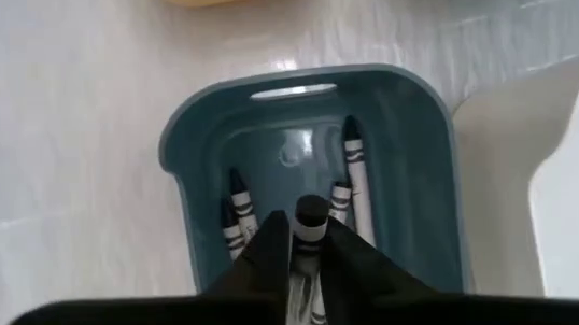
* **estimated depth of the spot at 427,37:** 18.7 cm
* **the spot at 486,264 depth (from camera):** 16.3 cm
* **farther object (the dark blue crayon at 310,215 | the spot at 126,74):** the spot at 126,74
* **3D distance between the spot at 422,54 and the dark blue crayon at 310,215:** 13.6 cm
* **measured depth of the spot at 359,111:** 16.3 cm
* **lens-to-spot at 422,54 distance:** 18.7 cm
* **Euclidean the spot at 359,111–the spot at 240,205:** 7.2 cm
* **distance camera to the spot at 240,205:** 17.0 cm
